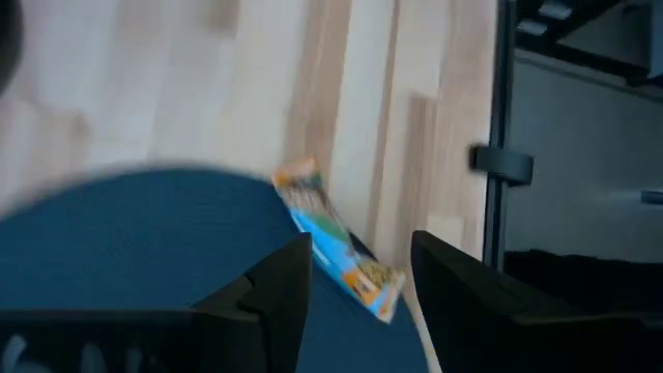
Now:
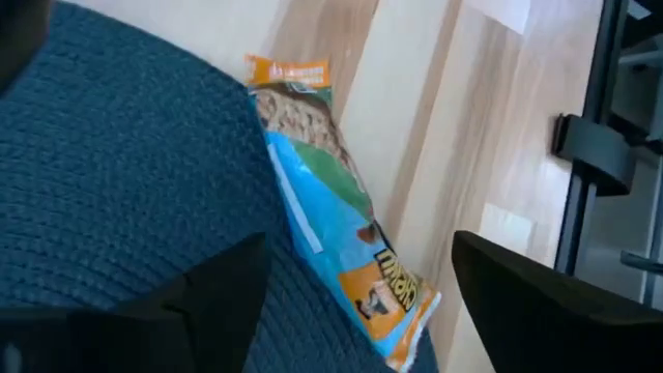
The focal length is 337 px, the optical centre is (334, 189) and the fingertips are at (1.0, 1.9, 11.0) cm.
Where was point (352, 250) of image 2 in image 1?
[344, 263]
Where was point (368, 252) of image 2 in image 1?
[353, 262]
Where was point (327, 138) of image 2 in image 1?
[321, 206]
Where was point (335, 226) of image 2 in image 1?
[334, 252]
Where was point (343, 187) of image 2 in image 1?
[334, 232]
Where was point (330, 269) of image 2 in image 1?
[336, 272]
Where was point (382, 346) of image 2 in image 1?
[372, 308]
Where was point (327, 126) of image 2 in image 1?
[320, 199]
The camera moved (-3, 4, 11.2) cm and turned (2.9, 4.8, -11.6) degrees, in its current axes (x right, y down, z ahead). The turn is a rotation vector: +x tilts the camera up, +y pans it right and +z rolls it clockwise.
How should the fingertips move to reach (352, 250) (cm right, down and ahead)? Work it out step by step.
Same point in image 1: (344, 263)
Lens distortion: small
Corrected for the turn = (344, 263) rotated by (-2.9, -4.8, 11.6) degrees = (299, 279)
Parallax in x = 299 - 352 = -53 px
Pixels from centre = 299 - 334 = -35 px
Depth = (focal length * move right - pixels from centre * move ahead) / parallax = (337 * (-3) - (-35) * 11.2) / (-53) = (-1011 - (-392)) / (-53) = -619 / (-53) = 11.7 cm
Right of the camera = (x - centre x) * depth / focal length = (352 - 334) * 11.7 / 337 = 0.6 cm
Down from the camera = (y - centre y) * depth / focal length = (250 - 189) * 11.7 / 337 = 2.1 cm
From the fingertips = (right, down, depth) - fingertips = (0.6, 2.1, 11.7) - (1.0, 1.9, 11.0) = (-0.4, 0.2, 0.7) cm
Would closing now pinch that exact spot? maybe
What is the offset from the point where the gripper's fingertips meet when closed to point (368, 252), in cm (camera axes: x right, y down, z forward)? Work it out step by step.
Same point in image 1: (353, 262)
Lens distortion: small
Corrected for the turn = (353, 262) rotated by (-2.9, -4.8, 11.6) degrees = (308, 280)
Parallax in x = 308 - 368 = -60 px
Pixels from centre = 308 - 334 = -26 px
Depth = (focal length * move right - pixels from centre * move ahead) / parallax = (337 * (-3) - (-26) * 11.2) / (-60) = (-1011 - (-291.2)) / (-60) = -719.8 / (-60) = 12.0 cm
Right of the camera = (x - centre x) * depth / focal length = (368 - 334) * 12.0 / 337 = 1.2 cm
Down from the camera = (y - centre y) * depth / focal length = (252 - 189) * 12.0 / 337 = 2.2 cm
From the fingertips = (right, down, depth) - fingertips = (1.2, 2.2, 12.0) - (1.0, 1.9, 11.0) = (0.2, 0.3, 1.0) cm
Would closing now pinch that exact spot? maybe
